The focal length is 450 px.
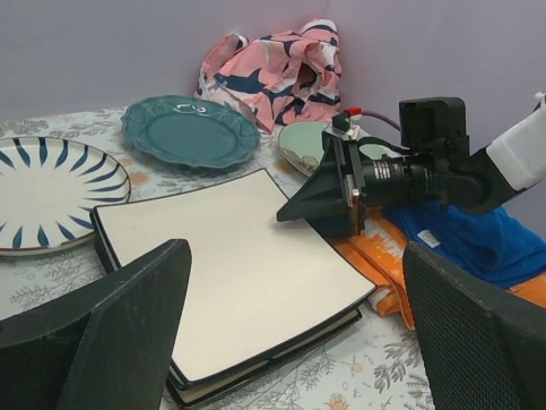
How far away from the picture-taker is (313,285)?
0.446 m

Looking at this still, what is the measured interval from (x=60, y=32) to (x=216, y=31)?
0.846ft

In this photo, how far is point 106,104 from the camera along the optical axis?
0.724 m

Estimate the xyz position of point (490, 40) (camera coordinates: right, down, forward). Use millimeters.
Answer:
(345, -261, 677)

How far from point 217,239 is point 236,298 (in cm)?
7.8

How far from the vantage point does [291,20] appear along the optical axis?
86.4 centimetres

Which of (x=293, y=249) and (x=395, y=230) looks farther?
(x=395, y=230)

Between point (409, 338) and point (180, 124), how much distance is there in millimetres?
455

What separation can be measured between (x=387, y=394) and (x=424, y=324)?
332mm

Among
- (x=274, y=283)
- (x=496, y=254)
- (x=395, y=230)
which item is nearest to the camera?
(x=274, y=283)

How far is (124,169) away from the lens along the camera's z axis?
558mm

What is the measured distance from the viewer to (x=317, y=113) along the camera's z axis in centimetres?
80.0

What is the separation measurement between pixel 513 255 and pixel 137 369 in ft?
1.595

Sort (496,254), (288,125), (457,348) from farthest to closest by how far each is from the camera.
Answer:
1. (288,125)
2. (496,254)
3. (457,348)

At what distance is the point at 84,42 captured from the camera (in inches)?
25.49

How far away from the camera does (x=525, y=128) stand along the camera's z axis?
397 millimetres

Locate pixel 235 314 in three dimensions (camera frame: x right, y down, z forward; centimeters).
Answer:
(-3.3, 9.7, 39.9)

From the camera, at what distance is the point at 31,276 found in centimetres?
43.0

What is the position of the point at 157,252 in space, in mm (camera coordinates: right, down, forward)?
(-34, 14, 134)

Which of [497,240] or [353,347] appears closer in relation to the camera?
[353,347]

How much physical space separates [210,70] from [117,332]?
756 millimetres

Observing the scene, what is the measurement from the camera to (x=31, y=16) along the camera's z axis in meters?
0.586

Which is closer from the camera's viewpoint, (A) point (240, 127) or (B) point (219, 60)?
(A) point (240, 127)
